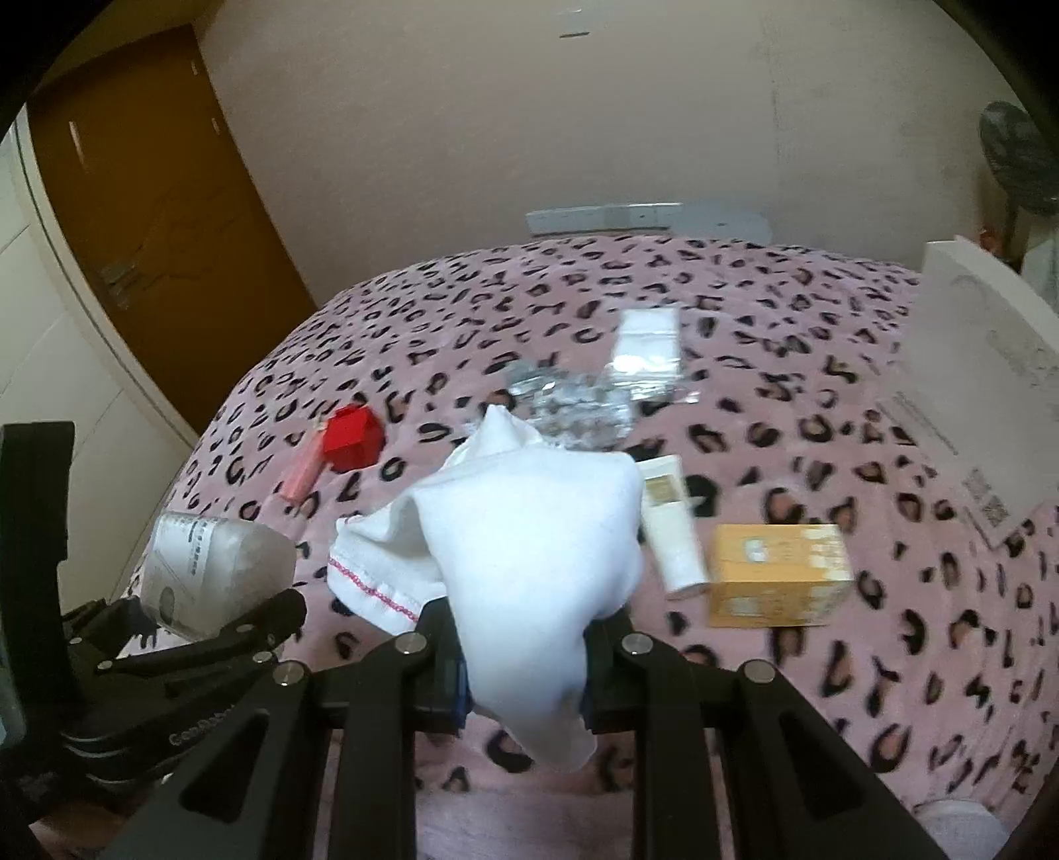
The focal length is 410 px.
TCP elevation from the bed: 128 millimetres
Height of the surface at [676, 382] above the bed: 18 millimetres
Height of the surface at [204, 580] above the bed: 151 millimetres
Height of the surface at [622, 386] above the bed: 18 millimetres
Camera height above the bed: 247 millimetres
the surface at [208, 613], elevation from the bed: 147 millimetres
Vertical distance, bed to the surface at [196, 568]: 153 millimetres
